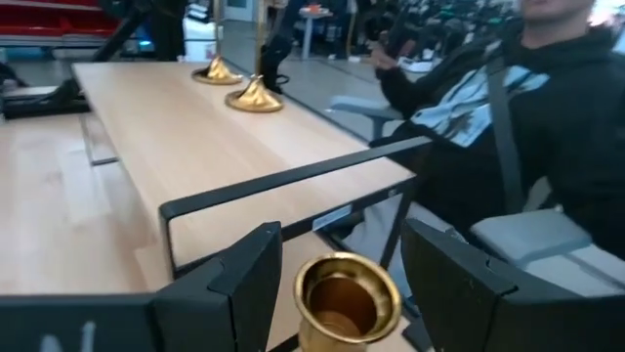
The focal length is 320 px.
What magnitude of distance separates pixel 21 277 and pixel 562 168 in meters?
0.835

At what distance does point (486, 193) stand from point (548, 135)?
0.535 ft

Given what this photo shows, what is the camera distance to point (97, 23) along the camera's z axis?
3732 mm

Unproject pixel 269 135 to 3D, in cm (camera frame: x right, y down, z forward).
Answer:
(-4.4, -4.1, 30.0)

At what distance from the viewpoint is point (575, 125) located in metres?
0.608

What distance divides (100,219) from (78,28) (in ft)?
14.706

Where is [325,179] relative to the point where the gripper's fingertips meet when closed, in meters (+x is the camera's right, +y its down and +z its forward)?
(-0.002, -0.019, 0.134)

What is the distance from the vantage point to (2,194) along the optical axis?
394mm

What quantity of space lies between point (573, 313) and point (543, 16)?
86.6cm

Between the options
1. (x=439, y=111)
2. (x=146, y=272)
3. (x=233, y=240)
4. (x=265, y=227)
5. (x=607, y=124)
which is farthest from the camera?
(x=439, y=111)

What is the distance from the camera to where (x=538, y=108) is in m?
0.655

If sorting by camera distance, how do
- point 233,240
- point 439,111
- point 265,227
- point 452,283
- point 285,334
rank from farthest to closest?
point 439,111
point 285,334
point 233,240
point 265,227
point 452,283

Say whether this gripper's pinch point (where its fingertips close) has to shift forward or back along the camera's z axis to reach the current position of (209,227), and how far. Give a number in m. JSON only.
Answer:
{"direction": "forward", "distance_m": 0.070}

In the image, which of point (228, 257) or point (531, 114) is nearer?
point (228, 257)

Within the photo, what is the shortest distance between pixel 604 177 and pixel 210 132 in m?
0.682

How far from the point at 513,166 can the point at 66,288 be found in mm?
765

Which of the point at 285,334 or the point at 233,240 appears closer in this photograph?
the point at 233,240

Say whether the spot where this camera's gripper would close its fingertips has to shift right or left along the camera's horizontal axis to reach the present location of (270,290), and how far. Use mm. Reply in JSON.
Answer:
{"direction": "left", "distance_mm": 22}

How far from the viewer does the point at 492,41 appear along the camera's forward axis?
81.4 centimetres

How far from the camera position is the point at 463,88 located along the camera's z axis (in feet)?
2.596

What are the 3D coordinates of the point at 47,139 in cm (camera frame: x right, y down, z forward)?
(-44.8, -6.6, 52.2)

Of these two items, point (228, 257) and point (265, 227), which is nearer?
point (228, 257)

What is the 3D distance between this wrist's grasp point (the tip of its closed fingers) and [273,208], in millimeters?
100

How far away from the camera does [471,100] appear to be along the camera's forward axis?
75.3 cm

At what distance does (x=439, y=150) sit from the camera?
759mm

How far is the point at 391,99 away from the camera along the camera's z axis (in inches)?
36.37

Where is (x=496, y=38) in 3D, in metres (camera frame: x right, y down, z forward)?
(0.468, -0.362, 0.808)
